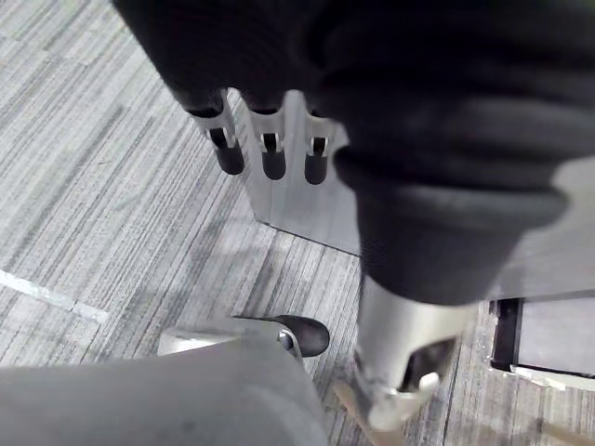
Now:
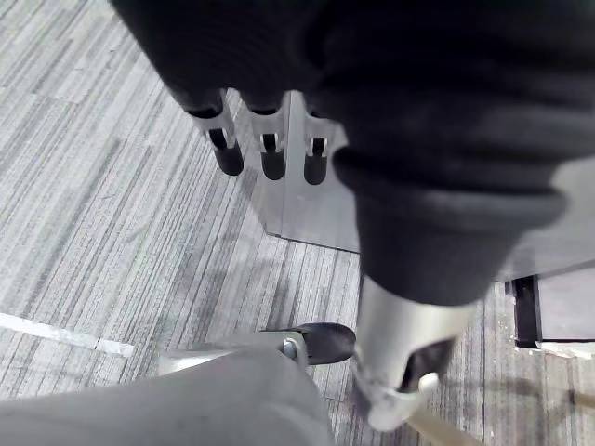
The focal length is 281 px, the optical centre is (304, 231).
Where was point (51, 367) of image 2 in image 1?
[26, 323]
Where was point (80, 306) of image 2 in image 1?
[62, 267]
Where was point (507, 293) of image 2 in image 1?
[490, 312]
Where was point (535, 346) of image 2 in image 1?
[509, 369]
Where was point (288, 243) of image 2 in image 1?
[276, 233]
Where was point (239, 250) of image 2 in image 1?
[226, 233]
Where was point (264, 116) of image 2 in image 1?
on the gripper
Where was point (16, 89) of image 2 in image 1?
[28, 44]
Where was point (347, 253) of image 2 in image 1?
[334, 250]
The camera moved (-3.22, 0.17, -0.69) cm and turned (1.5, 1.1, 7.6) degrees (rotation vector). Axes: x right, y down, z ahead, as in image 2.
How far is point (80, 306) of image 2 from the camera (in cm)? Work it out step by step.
In image 1: (62, 267)
Lens distortion: small
With the camera's turn undone = (62, 267) rotated by (-1.5, -1.1, -7.6) degrees = (59, 308)
Parallax in x = 59 - 80 = -21 px
Pixels from centre = 59 - 304 = -245 px
Depth = (focal length * move right - pixels from centre * move ahead) / parallax = (281 * (-3.22) - (-245) * (-0.69)) / (-21) = (-904.82 - 169.05) / (-21) = -1073.87 / (-21) = 51.1 cm
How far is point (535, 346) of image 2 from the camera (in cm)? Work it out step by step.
In image 1: (509, 369)
Lens distortion: small
With the camera's turn undone = (509, 369) rotated by (-1.5, -1.1, -7.6) degrees = (520, 348)
Parallax in x = 520 - 535 = -15 px
Pixels from centre = 520 - 304 = 216 px
Depth = (focal length * move right - pixels from centre * move ahead) / parallax = (281 * (-3.22) - 216 * (-0.69)) / (-15) = (-904.82 - (-149.04)) / (-15) = -755.78 / (-15) = 50.4 cm
